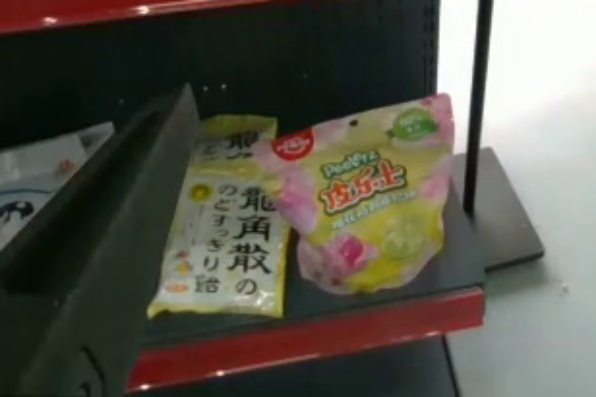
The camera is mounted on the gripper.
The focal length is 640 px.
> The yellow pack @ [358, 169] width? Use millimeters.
151
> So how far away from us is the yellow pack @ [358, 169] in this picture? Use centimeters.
56.1
